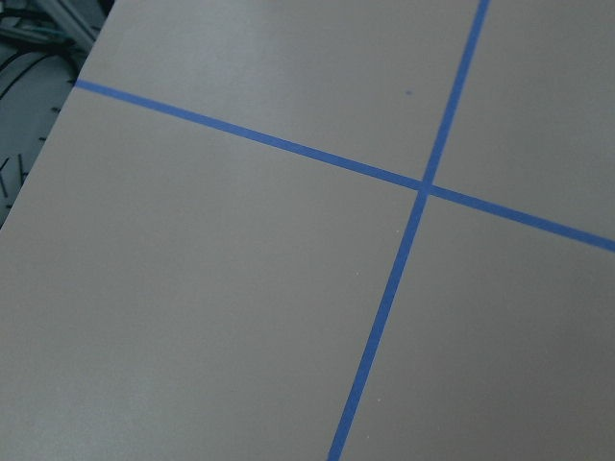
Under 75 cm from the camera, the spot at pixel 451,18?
Yes.
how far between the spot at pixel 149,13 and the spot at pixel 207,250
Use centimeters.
Around 28.8 cm.
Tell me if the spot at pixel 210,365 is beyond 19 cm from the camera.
Yes.
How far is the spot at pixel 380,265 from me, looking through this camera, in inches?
Around 16.4 in.
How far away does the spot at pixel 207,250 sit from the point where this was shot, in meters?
Around 0.440 m.
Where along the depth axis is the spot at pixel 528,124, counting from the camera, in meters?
Around 0.427 m.
